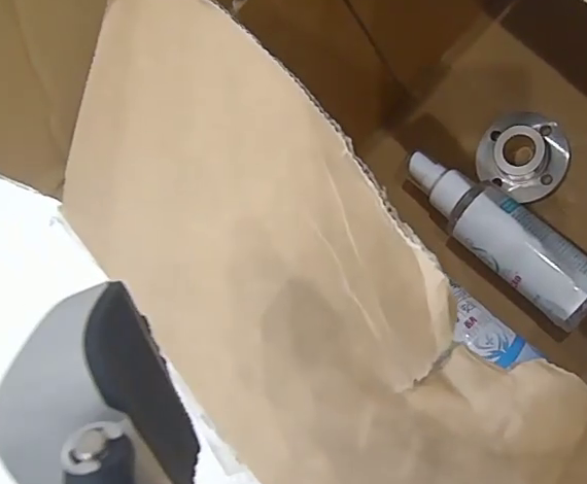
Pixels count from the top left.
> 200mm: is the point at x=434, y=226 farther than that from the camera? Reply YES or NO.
YES.
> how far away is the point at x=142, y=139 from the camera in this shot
191mm.
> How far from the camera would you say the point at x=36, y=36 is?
195mm.
